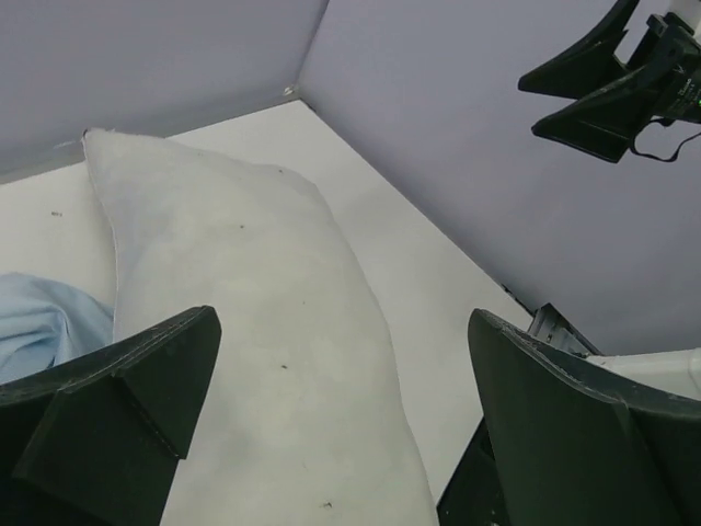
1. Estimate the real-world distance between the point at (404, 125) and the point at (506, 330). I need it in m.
approx 0.869 m
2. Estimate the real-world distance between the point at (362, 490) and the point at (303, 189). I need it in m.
approx 0.378 m
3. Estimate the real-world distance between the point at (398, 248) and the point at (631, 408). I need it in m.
approx 0.780 m
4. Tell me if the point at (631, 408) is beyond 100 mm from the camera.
no
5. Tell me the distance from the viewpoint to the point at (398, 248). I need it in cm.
Depth: 84.2 cm.
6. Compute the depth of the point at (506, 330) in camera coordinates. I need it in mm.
Close to 117 mm.
